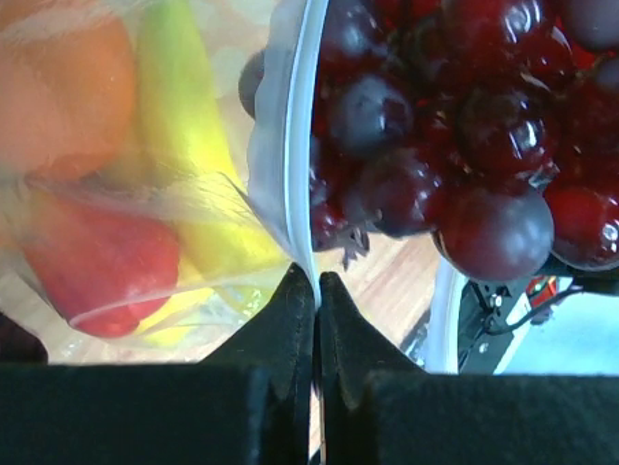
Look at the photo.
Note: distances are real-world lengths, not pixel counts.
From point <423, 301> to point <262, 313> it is 431 mm.
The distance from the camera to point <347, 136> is 119 mm.
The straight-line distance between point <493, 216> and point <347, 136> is 37 mm.
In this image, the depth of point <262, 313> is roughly 106 mm.
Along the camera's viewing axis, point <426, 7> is 118 mm out.
